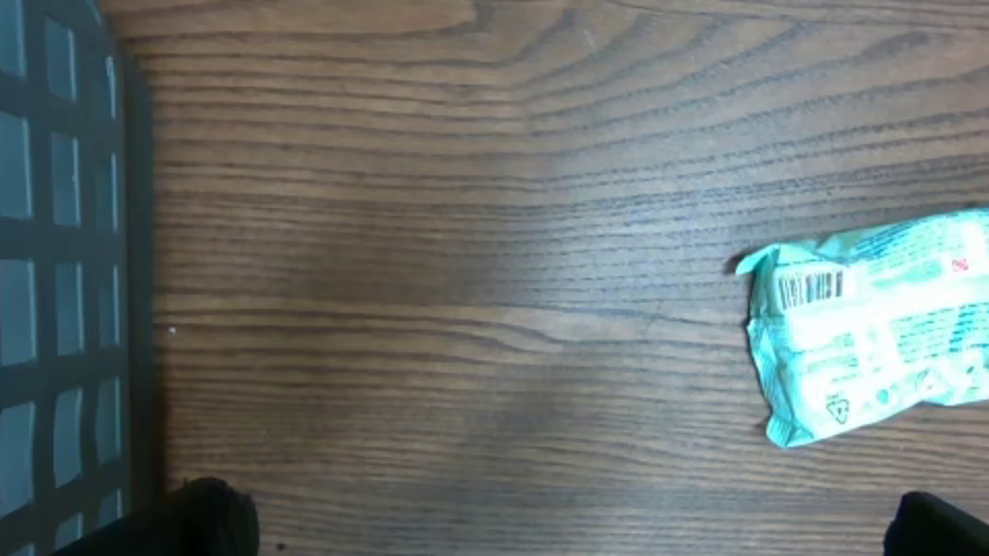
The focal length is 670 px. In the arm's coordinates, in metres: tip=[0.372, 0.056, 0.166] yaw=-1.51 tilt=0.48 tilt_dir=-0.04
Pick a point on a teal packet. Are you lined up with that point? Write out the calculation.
Teal packet: at (913, 311)
Going straight down, the gripper lands at: (541, 380)
Error right in the image ≈ 0.138 m
Error up in the image ≈ 0.028 m
Image right, in the arm's axes = (cos(yaw), sin(yaw)) = (cos(-1.51), sin(-1.51)) = (0.061, -0.998)
Image up, in the arm's axes = (-sin(yaw), cos(yaw)) = (0.998, 0.061)
Move = error right × image right + error up × image up = 0.138 × (0.061, -0.998) + 0.028 × (0.998, 0.061) = (0.036, -0.136) m
Target = tip + move = (0.372, 0.056) + (0.036, -0.136) = (0.408, -0.080) m
Length of the move = √(0.036² + (-0.136)²) = 0.141 m
Lined up (within 0.02 m)? 0.141 ≥ 0.02, so no
